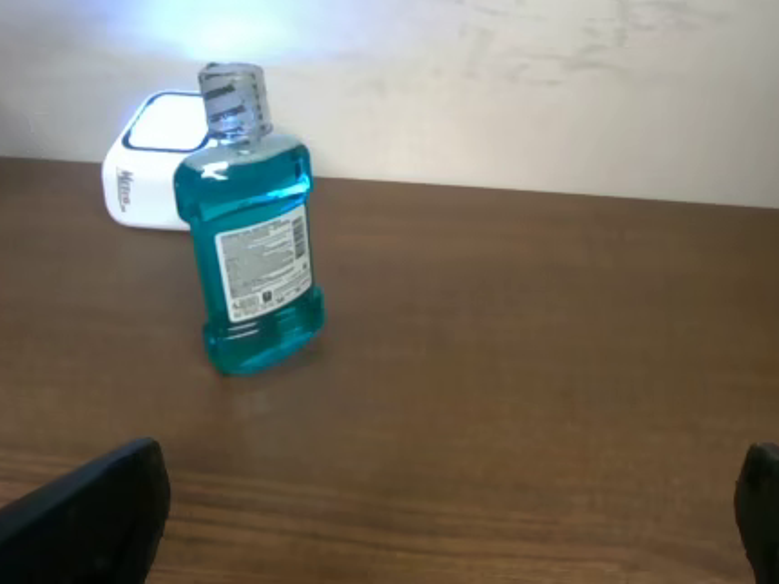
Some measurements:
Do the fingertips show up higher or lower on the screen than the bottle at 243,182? In the photo, the fingertips appear lower than the bottle at 243,182.
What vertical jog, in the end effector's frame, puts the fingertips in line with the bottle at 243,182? The gripper should go 2.1 cm down.
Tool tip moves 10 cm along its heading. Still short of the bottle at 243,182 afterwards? yes
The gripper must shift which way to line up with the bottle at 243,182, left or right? The bottle at 243,182? left.
